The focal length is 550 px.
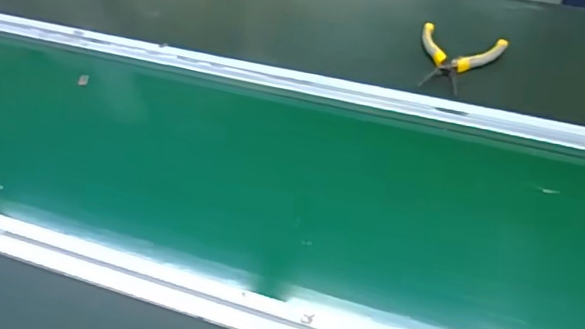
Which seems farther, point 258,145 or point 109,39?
point 258,145

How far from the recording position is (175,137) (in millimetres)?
1281

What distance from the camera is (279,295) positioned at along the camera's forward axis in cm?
134.2

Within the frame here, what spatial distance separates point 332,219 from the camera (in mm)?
1250

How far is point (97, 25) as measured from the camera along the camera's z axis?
118.8 centimetres

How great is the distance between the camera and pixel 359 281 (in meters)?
1.230

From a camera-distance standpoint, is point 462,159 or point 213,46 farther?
point 213,46

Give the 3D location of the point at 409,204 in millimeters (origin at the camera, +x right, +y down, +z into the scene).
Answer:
(252, 86, 1179)

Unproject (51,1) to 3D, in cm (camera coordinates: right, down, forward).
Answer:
(-52.9, -35.9, 120.4)

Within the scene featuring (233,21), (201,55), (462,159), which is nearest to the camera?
(201,55)

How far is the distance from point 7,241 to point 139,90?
707 millimetres

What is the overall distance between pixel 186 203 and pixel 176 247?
107 millimetres

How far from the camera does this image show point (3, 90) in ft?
4.085

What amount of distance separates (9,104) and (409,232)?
945 mm

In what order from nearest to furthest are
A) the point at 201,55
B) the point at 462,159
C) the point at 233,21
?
the point at 201,55 < the point at 462,159 < the point at 233,21

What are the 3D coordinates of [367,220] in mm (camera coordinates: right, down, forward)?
(167, 126, 1219)

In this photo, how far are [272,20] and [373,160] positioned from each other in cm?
39.5

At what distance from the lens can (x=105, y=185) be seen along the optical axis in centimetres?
126.8

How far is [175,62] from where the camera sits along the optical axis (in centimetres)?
81.7

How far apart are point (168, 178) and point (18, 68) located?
41.2 cm

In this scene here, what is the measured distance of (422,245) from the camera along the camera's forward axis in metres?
1.167

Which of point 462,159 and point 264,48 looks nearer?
point 462,159

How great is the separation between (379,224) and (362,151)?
6.50 inches
